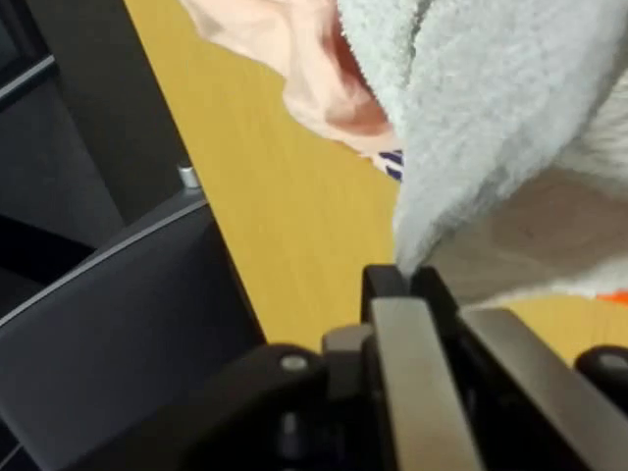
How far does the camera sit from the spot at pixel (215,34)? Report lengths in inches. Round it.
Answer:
around 15 inches
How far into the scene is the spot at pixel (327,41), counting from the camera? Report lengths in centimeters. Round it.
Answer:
around 29 centimeters
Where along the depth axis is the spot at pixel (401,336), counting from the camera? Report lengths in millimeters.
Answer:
around 127 millimeters
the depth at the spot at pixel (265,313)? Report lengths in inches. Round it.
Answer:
around 24 inches
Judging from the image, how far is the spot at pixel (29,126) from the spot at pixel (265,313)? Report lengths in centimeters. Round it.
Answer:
around 232 centimeters
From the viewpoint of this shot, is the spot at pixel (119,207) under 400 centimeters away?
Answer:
yes
